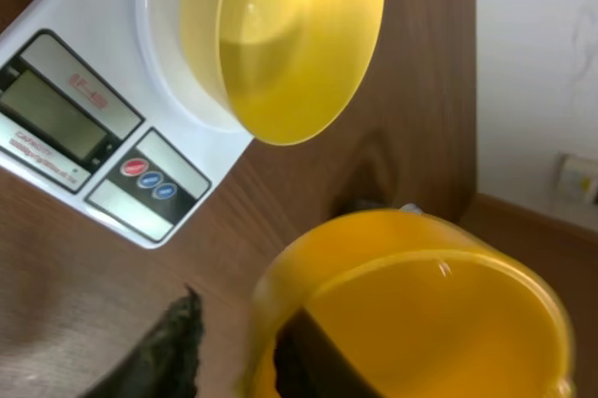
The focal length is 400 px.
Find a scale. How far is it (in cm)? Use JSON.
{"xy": [65, 106], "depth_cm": 19.0}
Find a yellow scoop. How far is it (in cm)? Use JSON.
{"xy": [282, 14], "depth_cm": 23.2}
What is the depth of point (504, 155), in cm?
74.6
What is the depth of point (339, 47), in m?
0.235
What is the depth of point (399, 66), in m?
0.442
